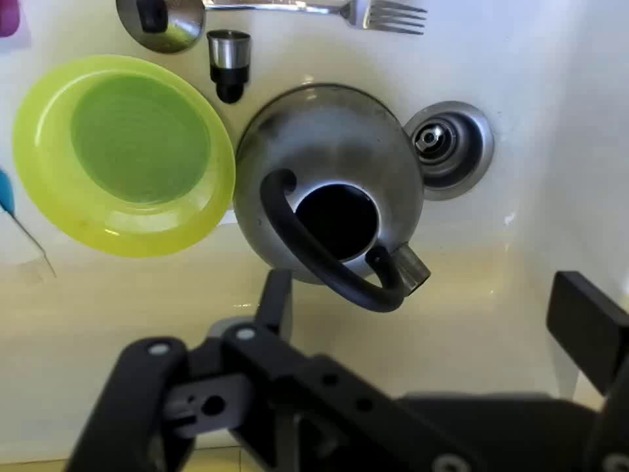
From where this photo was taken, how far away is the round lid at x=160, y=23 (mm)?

around 412 mm

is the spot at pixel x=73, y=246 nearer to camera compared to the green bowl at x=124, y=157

no

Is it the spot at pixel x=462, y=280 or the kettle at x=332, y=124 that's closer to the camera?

the kettle at x=332, y=124

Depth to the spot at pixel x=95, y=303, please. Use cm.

around 57.6 cm

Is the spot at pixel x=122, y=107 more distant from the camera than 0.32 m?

yes

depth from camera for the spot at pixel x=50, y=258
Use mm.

around 544 mm

